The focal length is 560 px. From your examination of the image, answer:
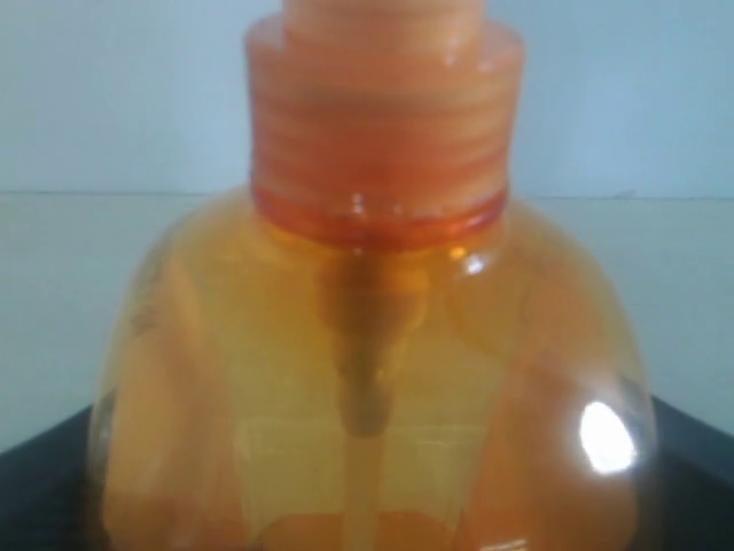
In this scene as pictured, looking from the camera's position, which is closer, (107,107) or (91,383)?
(91,383)

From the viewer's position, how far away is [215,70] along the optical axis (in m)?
0.491

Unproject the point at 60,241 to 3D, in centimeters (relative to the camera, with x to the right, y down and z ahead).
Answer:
(-28.5, -0.8, 53.3)

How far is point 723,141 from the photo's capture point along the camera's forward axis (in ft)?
1.639

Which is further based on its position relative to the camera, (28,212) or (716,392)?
(28,212)

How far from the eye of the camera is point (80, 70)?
1.639 feet

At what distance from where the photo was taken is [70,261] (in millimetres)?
510

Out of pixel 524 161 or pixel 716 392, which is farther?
pixel 524 161

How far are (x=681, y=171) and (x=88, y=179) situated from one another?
57.4 cm

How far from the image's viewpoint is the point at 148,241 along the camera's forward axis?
1.747 ft

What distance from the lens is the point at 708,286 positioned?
0.480 metres

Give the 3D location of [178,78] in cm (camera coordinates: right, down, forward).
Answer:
(-16.3, -15.0, 49.8)

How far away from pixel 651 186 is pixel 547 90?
0.150 m

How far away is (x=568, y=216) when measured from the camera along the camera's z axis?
561 mm

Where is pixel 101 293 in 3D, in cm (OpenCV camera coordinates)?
(-22.0, 3.6, 47.6)

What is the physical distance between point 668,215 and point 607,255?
0.103 m

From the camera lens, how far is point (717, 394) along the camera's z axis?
15.39 inches

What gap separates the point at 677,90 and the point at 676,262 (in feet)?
0.485

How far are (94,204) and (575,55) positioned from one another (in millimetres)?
477

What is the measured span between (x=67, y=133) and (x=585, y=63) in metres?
0.471

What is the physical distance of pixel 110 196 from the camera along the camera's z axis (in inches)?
23.33
